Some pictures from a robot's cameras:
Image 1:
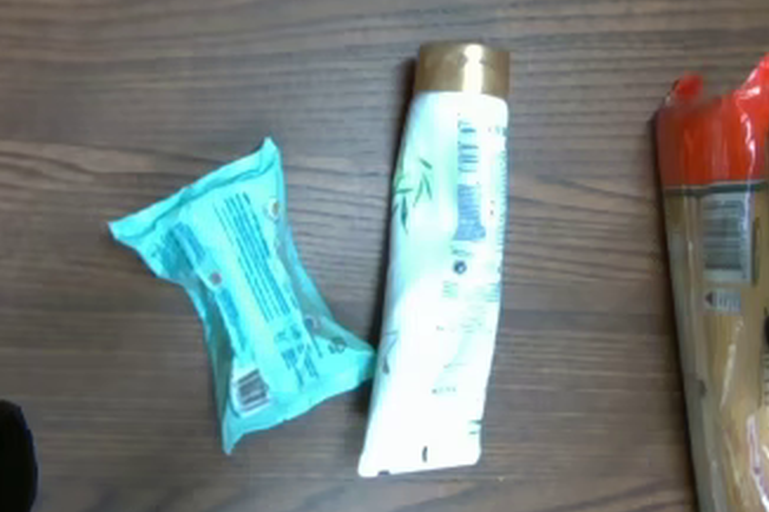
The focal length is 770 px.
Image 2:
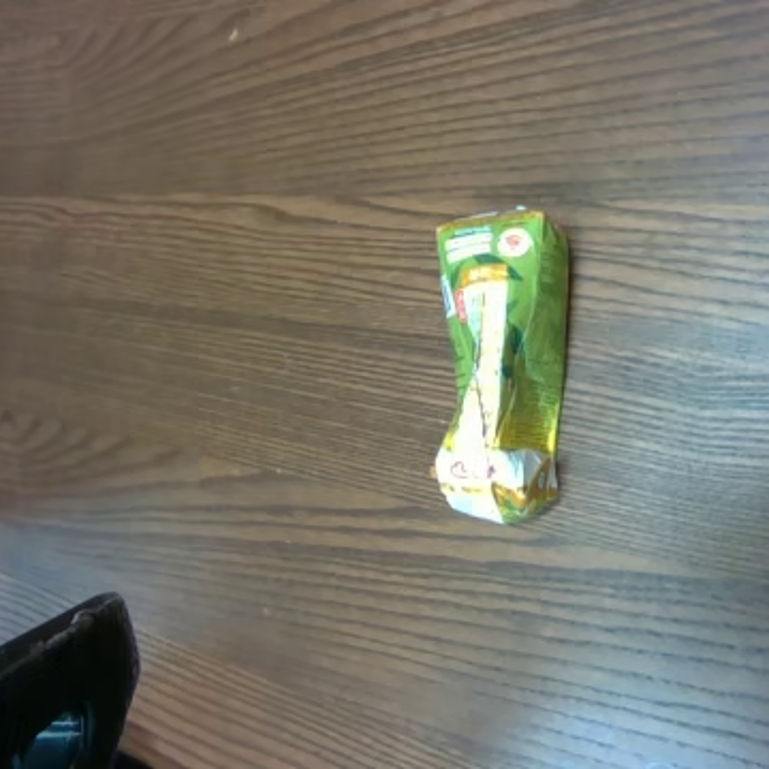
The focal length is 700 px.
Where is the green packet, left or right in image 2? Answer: Right
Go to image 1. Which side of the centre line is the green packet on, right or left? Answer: Left
